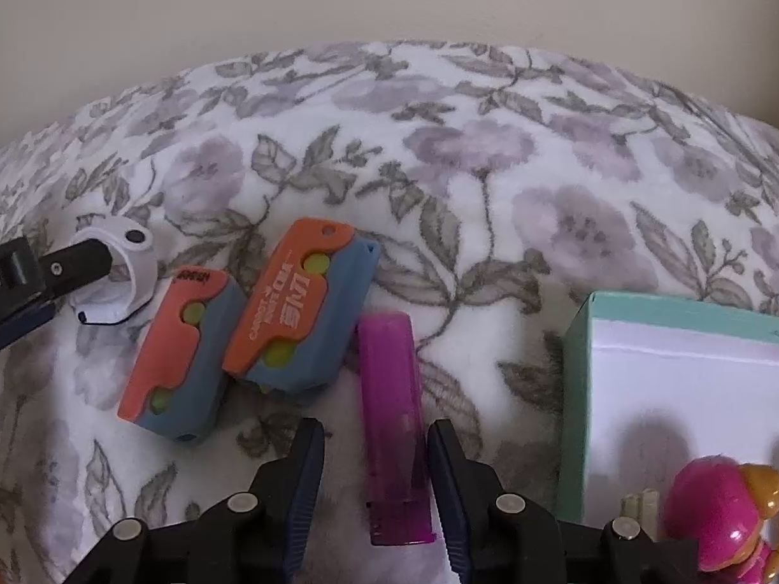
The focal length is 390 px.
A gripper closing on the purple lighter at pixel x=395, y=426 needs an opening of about 0.02 m.
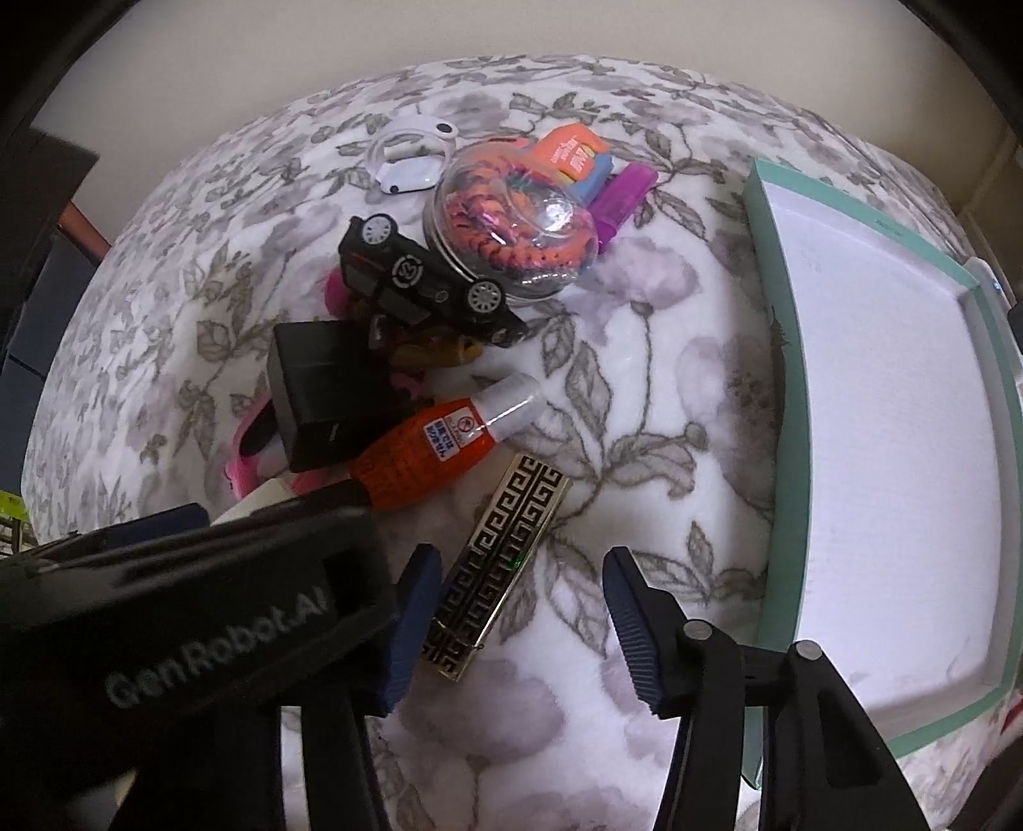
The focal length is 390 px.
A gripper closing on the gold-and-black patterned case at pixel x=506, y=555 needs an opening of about 0.02 m.
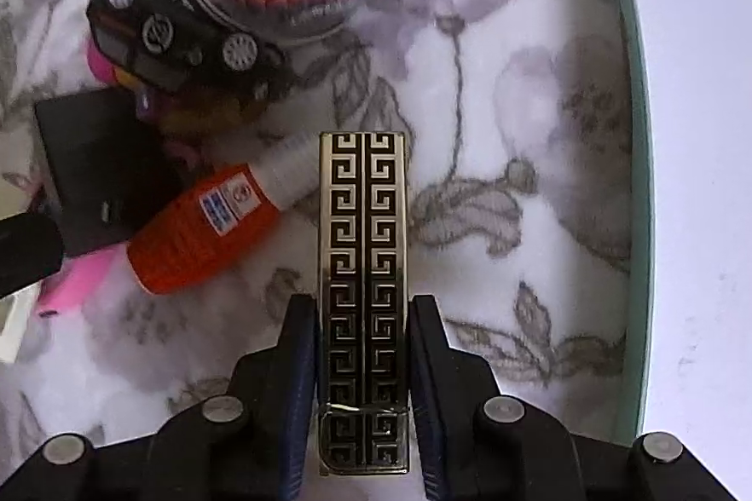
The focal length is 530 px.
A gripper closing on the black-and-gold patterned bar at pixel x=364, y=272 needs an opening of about 0.02 m.
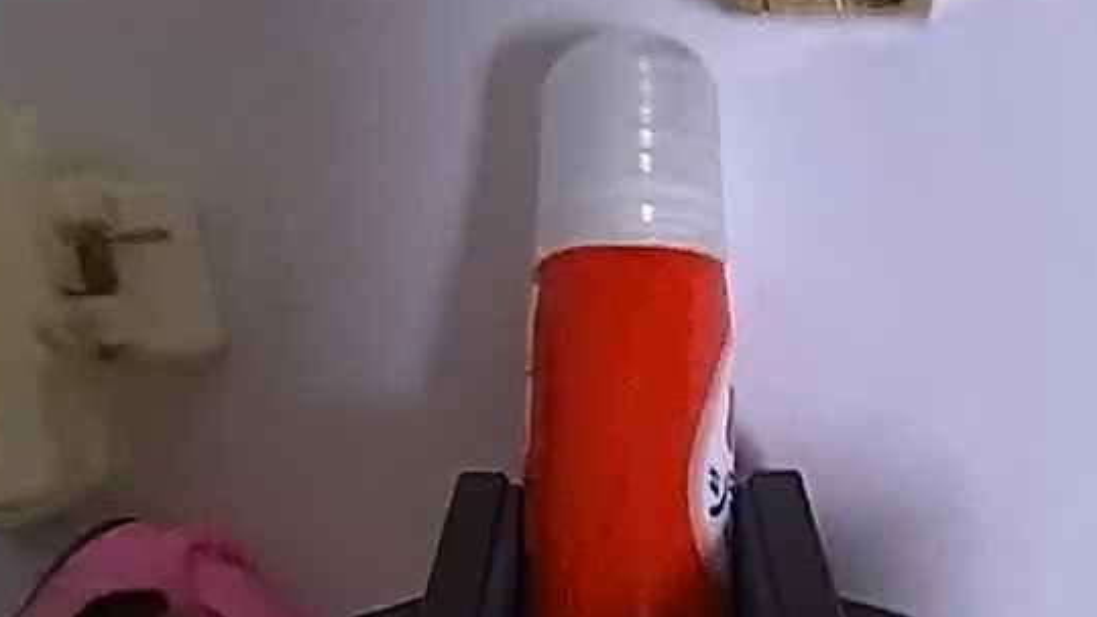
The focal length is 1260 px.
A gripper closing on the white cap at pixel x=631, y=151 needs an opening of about 0.02 m.
